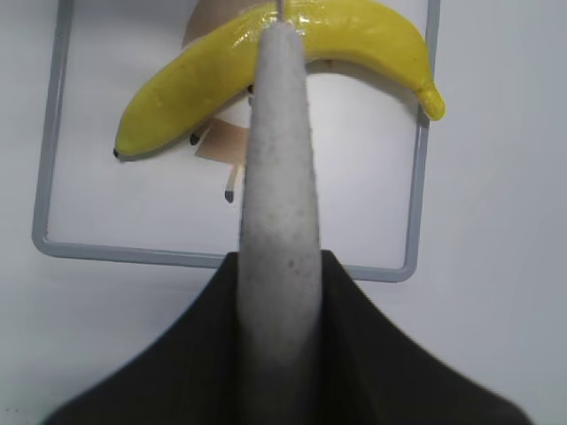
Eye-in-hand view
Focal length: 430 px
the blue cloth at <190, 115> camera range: no blue cloth in this image
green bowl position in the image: green bowl not found
estimated depth of the spot at pixel <432, 32>: 278 mm
viewer distance to the banana at <237, 60>: 228 mm
